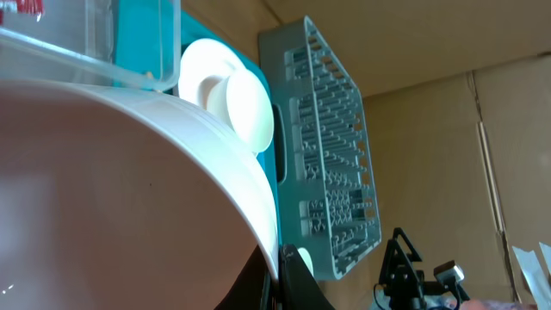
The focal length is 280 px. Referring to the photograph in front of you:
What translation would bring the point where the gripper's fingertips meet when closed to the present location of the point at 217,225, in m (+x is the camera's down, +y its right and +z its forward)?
(-0.002, -0.026, 0.031)

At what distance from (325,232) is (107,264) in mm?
373

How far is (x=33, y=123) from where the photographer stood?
0.097 m

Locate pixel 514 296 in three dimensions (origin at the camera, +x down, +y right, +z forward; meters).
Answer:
(0.446, 0.754, 0.878)

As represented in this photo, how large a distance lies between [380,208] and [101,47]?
1.076 metres

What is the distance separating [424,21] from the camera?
0.726 meters

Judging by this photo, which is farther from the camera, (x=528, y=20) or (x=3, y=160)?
(x=528, y=20)

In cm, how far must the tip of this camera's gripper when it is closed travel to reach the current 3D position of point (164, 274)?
6.9

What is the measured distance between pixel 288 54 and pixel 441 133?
791mm

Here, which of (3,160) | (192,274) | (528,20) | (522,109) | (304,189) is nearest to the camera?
(3,160)

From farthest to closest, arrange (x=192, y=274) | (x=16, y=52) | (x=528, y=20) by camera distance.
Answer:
(x=528, y=20) → (x=16, y=52) → (x=192, y=274)

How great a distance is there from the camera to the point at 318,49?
2.155 feet

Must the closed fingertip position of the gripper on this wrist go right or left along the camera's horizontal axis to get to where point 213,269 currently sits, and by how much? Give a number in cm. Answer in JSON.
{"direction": "left", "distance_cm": 2.9}

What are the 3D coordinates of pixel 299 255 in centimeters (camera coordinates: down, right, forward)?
(2.9, 0.7, 8.1)

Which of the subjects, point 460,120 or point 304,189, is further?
point 460,120

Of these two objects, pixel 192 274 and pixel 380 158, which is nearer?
pixel 192 274

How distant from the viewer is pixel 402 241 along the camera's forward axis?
59.3cm

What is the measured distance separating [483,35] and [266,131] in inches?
31.31

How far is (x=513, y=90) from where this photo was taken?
960mm

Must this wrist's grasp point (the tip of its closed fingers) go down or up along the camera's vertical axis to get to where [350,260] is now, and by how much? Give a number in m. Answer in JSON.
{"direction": "down", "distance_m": 0.174}

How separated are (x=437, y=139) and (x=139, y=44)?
3.503 ft

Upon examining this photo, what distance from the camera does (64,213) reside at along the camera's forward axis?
4.73 inches

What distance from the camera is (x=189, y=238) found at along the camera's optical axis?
0.436 ft

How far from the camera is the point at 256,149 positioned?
0.393 m

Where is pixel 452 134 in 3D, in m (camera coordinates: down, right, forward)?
(-0.079, 0.653, 1.030)

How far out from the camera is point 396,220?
3.528 feet

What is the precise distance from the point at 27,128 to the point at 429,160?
1167 millimetres
